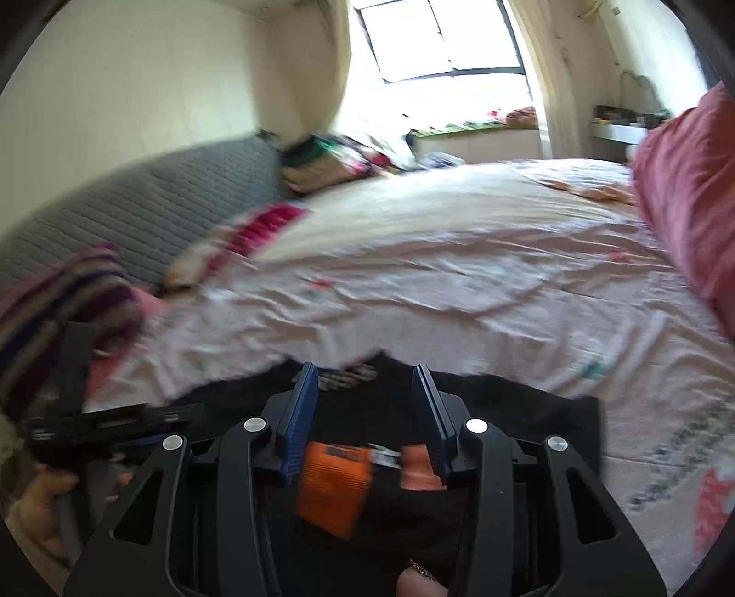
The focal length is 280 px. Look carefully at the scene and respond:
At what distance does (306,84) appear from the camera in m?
2.237

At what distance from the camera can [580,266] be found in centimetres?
36.0

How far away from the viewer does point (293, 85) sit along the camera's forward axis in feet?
7.446

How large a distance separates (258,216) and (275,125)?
63.62 inches

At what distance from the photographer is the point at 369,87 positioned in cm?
203.2

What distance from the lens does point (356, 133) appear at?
2.000 metres

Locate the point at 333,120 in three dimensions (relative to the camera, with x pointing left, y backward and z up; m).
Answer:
(0.265, -1.976, 1.498)

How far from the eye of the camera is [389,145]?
2156mm

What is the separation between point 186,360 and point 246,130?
2003 millimetres

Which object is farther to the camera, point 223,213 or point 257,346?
point 223,213

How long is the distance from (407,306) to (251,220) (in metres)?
0.907

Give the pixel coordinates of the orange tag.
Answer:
[333,486]

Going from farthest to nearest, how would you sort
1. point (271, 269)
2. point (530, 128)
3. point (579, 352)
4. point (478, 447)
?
point (530, 128) > point (271, 269) > point (579, 352) > point (478, 447)

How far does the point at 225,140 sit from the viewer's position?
1.451 m

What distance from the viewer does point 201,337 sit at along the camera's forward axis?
0.528m

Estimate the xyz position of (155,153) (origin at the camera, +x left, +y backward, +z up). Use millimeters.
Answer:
(1147, -1061, 814)

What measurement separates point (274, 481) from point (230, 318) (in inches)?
22.24

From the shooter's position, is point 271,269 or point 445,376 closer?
point 445,376
